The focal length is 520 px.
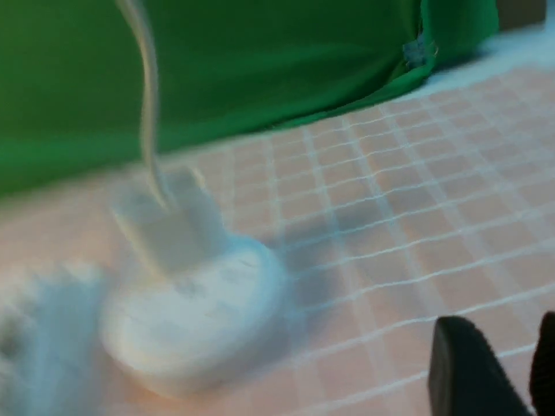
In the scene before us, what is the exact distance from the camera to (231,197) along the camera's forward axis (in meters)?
0.54

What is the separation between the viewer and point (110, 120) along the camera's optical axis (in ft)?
2.13

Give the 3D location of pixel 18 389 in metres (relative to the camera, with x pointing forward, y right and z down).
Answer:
(0.366, -0.177, 0.124)

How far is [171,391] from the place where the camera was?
1.150 ft

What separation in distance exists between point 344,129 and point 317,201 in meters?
0.14

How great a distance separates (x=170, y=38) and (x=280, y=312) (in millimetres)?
375

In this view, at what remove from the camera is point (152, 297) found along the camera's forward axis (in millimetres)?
395

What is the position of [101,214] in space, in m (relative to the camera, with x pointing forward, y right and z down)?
(0.593, -0.195, 0.007)

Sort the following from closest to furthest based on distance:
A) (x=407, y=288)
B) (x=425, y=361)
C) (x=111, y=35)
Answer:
(x=425, y=361) < (x=407, y=288) < (x=111, y=35)

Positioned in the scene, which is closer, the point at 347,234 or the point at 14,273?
the point at 347,234

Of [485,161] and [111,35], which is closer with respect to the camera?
[485,161]

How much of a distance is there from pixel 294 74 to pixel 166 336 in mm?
378

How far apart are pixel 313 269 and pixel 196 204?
103mm

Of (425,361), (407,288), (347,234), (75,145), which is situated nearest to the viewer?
(425,361)

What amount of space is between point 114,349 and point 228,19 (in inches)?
15.12

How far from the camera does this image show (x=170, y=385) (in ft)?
1.13

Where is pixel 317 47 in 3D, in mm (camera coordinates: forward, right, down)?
(617, 47, -189)

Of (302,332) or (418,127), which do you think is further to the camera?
(418,127)

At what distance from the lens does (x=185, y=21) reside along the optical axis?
59.0 centimetres

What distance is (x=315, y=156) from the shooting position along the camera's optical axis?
55.7 cm

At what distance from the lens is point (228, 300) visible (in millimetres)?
361

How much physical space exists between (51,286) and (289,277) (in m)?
0.20

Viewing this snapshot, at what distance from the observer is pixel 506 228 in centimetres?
37.9
